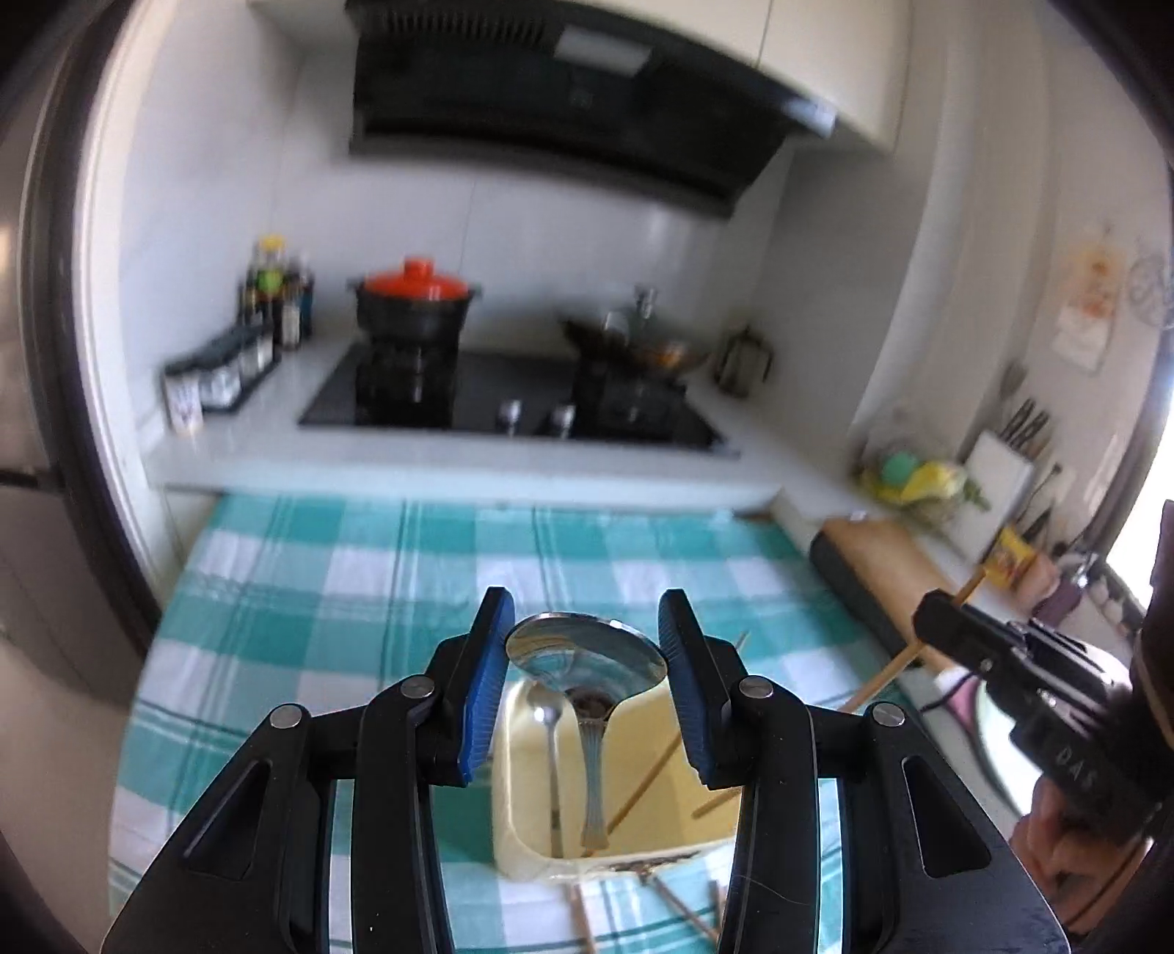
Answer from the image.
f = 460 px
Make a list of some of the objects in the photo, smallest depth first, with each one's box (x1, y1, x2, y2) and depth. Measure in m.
1. spice jar: [197, 347, 242, 410]; 0.519 m
2. wooden cutting board: [822, 517, 954, 673]; 0.583 m
3. spice jar: [236, 326, 273, 386]; 0.638 m
4. red-lidded black pot: [352, 258, 480, 349]; 0.657 m
5. black gas stove: [300, 343, 737, 456]; 0.707 m
6. glass kettle: [713, 326, 775, 398]; 1.097 m

